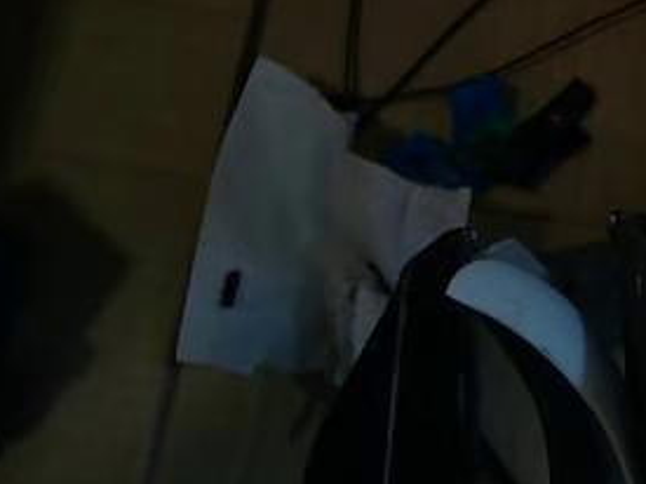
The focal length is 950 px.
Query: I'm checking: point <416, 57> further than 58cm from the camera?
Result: no
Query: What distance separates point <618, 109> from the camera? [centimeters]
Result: Point <618, 109> sits about 25.6cm away.
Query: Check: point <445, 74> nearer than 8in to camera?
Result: no
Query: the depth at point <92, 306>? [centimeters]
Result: I'd estimate 26.8cm.
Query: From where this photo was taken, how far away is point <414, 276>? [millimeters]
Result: I'd estimate 89mm.
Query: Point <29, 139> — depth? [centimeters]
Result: It's roughly 27.8cm from the lens.
